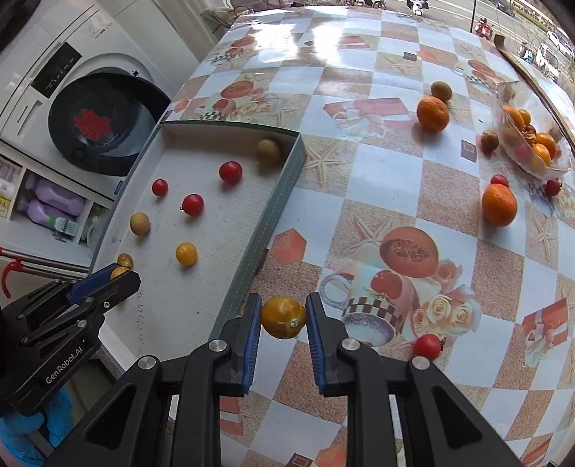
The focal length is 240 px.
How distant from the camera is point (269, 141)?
20.9cm

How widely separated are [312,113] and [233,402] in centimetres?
30.8

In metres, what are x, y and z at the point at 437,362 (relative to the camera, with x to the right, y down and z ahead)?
(0.124, 0.103, 0.142)

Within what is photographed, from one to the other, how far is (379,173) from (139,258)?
276mm

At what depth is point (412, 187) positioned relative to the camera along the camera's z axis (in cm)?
18.8

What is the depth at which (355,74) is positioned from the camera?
9.54 inches

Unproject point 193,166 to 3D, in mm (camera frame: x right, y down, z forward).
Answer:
(-111, -80, 256)

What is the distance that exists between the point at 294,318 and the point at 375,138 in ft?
0.623

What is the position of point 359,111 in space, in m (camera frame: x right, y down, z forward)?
(0.079, -0.134, 0.224)

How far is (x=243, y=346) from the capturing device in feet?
0.252

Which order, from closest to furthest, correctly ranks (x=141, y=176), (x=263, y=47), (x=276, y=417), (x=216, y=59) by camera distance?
1. (x=276, y=417)
2. (x=141, y=176)
3. (x=263, y=47)
4. (x=216, y=59)

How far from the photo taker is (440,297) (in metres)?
0.157

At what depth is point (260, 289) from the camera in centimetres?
19.9

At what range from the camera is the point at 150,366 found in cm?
6.0

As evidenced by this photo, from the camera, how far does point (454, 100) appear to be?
0.652ft

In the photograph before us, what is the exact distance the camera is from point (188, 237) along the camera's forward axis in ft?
0.745

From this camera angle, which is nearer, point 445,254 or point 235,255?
point 445,254

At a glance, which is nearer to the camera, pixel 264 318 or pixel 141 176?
pixel 264 318

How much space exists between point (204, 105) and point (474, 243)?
37.3cm

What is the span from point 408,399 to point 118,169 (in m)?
1.013

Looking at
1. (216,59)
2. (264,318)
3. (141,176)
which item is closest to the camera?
(264,318)

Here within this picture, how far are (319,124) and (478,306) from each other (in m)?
0.236

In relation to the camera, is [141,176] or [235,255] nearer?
[235,255]
